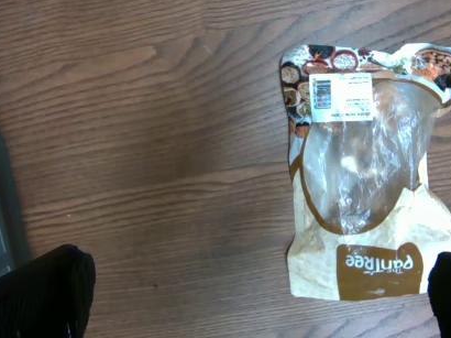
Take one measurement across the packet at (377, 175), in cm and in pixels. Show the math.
Actual span ≈ 20.6 cm
Edge pixels: (376, 51), (378, 298)
Apparent span = √((378 - 376)² + (298 - 51)²) = 247 px
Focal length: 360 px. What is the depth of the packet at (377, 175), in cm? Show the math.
Depth = focal length × actual span / apparent span = 360 × 20.6 / 247 = 30.0 cm
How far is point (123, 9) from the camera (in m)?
0.315
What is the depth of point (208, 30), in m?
0.316
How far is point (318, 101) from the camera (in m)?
0.289
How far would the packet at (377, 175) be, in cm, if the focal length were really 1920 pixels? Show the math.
Depth = focal length × actual span / apparent span = 1920 × 20.6 / 247 = 160.1 cm
